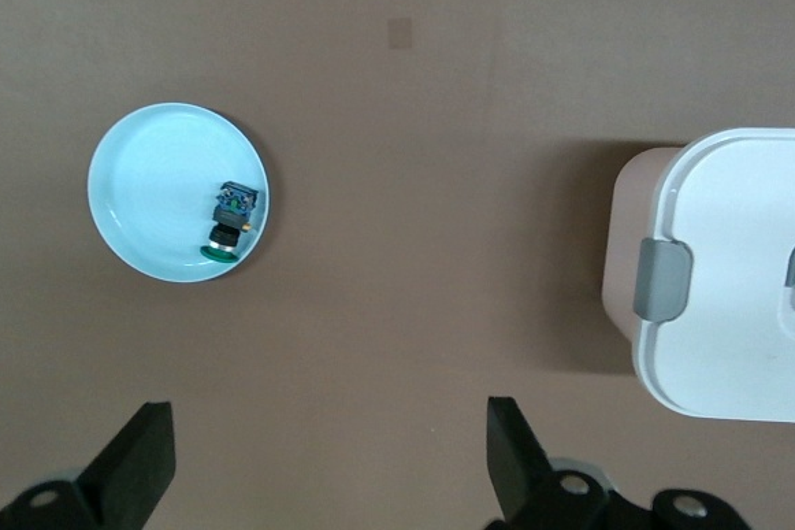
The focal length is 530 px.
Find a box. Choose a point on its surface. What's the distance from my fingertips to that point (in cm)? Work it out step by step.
Where the fingertips would meet: at (333, 407), depth ≈ 16.4 cm
Box: at (732, 269), depth ≈ 40.2 cm
Ahead = object depth - fingertip depth = 40.2 - 16.4 = 23.8 cm
Right of the fingertips ≈ 29.0 cm
Down from the fingertips ≈ -1.5 cm
Straight-line distance = sqrt(ahead^2 + right^2 + down^2) = sqrt(23.8^2 + 29.0^2 + (-1.5)^2) = 37.5 cm
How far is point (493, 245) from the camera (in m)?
0.561
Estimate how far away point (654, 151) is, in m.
0.499
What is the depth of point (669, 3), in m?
0.515
